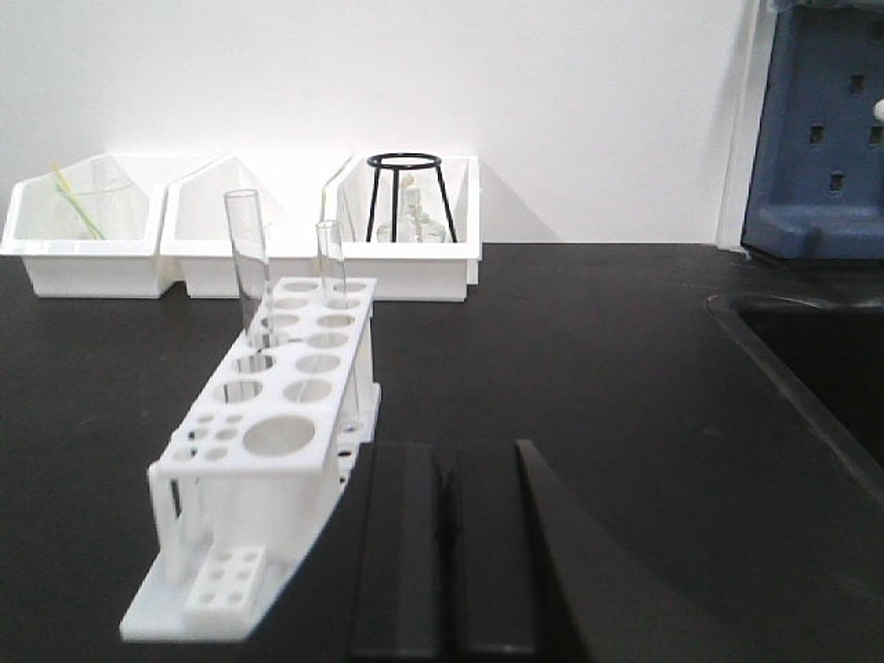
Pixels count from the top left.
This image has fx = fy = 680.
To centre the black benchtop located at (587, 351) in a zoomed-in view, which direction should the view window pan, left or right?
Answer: right
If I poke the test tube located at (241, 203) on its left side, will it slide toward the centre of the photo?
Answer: yes
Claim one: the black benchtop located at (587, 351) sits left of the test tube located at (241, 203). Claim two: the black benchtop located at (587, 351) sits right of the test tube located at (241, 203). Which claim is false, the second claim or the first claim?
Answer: the first claim
